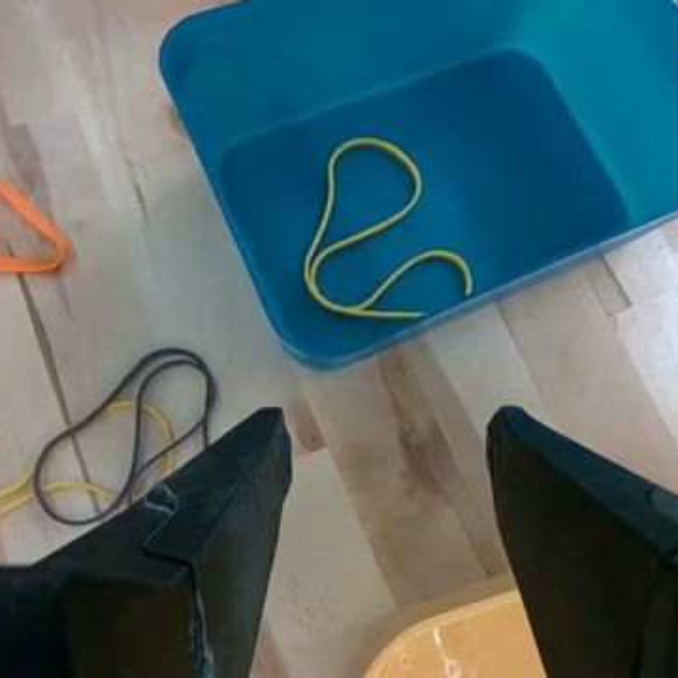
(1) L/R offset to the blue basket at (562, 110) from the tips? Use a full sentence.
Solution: The lateral move that lines the hand up with the blue basket at (562, 110) is 9.2 cm to the right.
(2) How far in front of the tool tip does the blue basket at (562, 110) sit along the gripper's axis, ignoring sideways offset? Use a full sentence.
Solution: Counting only the direction the gripper points, the blue basket at (562, 110) is ahead of the jaw tips by 20.6 cm.
